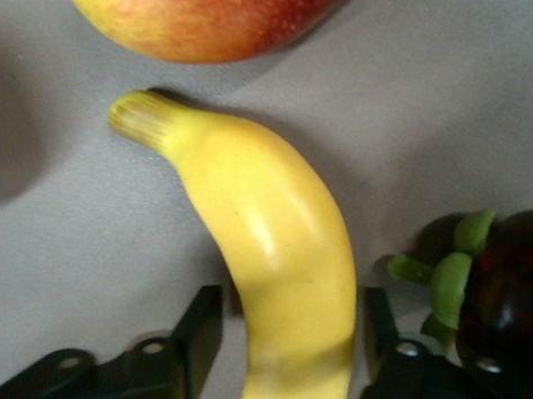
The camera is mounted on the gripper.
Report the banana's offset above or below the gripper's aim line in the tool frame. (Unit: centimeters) In the gripper frame, the vertical correction needed to align with the banana is 4.9 centimetres up.
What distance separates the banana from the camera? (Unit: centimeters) Looking through the camera, the banana is about 12.9 centimetres away.
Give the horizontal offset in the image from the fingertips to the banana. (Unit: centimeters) The lateral shift required before the jaws line up with the banana is 0.3 centimetres left.
